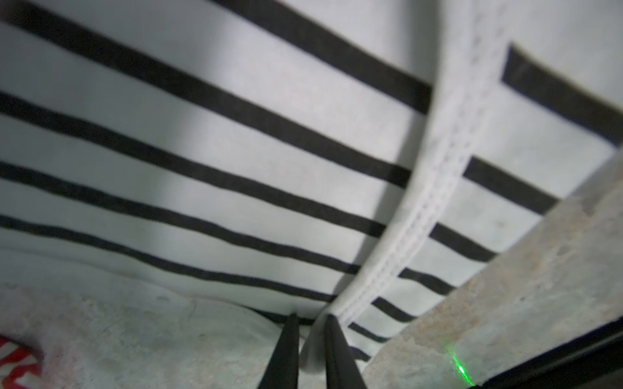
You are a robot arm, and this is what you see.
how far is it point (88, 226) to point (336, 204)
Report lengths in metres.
0.073 m
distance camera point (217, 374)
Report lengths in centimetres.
12.1 cm
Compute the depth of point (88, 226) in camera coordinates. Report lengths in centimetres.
6.4 cm
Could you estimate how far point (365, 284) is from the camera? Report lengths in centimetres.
8.2 cm
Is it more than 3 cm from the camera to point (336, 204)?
yes
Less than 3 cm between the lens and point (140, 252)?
no
